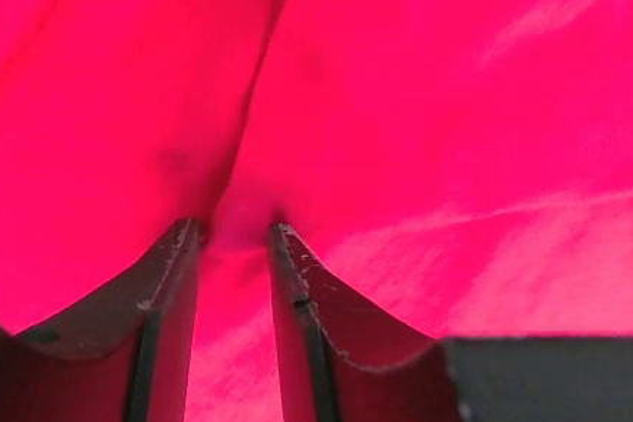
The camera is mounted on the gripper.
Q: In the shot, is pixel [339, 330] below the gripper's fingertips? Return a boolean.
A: True
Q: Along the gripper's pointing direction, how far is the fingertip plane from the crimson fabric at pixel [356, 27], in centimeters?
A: About 3.5 cm
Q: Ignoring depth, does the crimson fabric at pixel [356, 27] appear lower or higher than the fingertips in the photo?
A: Higher
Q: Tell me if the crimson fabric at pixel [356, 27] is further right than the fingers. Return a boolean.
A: True
